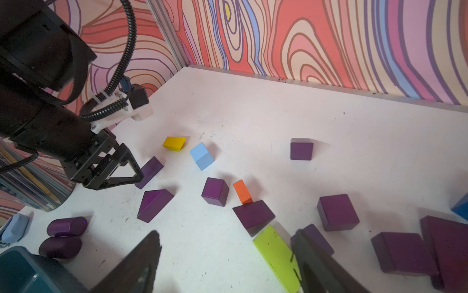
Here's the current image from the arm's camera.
To make the cube @ x=338, y=216's bounding box enclose the purple block @ x=156, y=198 as well, do you extend it on the left or right side?
Left
After rotating the photo 90 degrees counterclockwise, is the purple block @ x=156, y=198 higher or lower than the cube @ x=338, y=216?
Lower
With view-space z negative in front of the camera, would the cube @ x=338, y=216 or the purple block @ x=156, y=198 have a z of greater magnitude? Answer the purple block @ x=156, y=198 or the cube @ x=338, y=216.
The purple block
